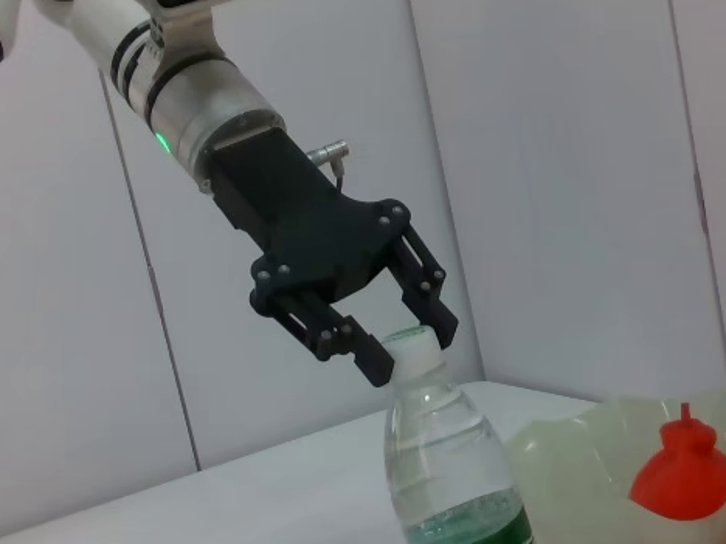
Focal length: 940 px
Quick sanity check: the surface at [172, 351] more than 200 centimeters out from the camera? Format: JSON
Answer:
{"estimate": false}
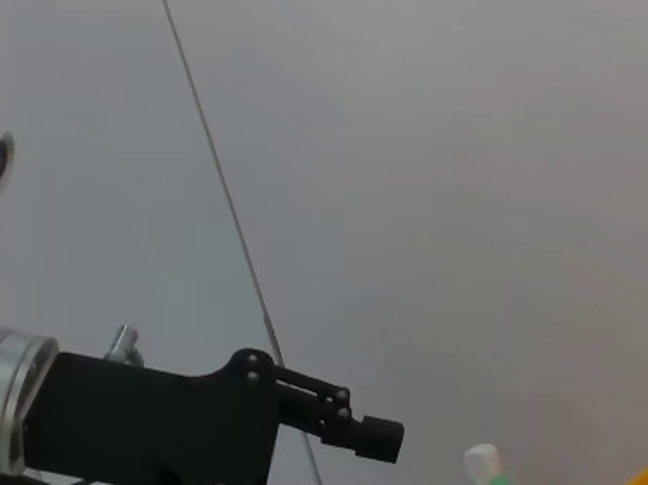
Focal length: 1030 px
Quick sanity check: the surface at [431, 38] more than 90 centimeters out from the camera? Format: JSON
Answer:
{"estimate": false}
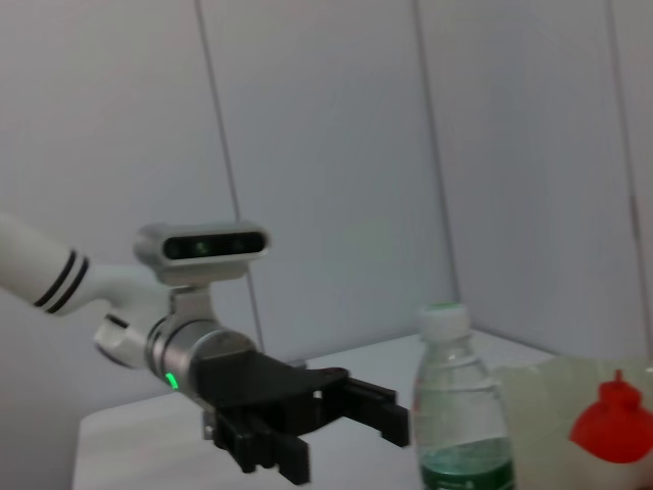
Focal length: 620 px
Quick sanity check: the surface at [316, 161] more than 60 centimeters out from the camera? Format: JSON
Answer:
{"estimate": true}
